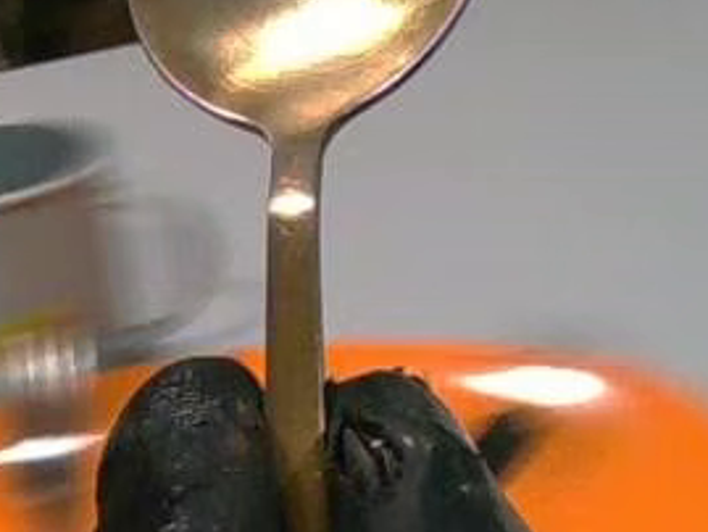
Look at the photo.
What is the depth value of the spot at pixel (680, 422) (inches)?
12 inches
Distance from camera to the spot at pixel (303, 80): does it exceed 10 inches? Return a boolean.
False
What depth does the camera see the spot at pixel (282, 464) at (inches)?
3 inches
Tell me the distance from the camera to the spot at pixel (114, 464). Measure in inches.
3 inches
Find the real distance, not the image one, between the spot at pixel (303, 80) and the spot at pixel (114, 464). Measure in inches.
2 inches
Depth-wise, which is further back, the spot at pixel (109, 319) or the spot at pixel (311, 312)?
The spot at pixel (109, 319)
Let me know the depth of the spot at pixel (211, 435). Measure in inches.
3 inches
